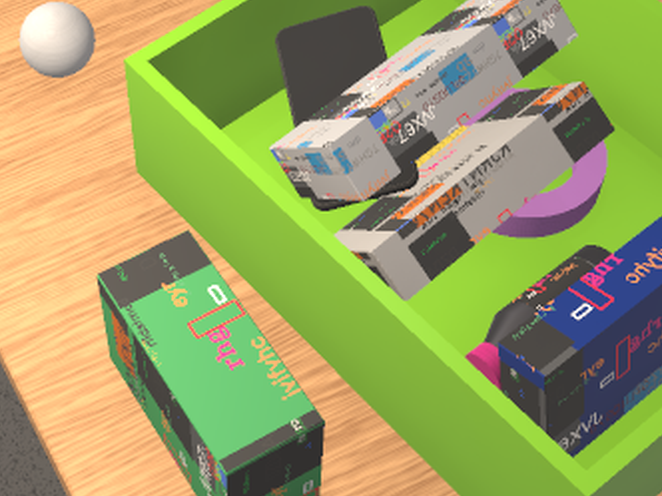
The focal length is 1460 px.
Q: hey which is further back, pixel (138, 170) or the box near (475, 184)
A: Pixel (138, 170).
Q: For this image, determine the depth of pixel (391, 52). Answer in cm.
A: 111.0 centimeters.
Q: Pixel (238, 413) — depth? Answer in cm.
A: 82.1 centimeters.
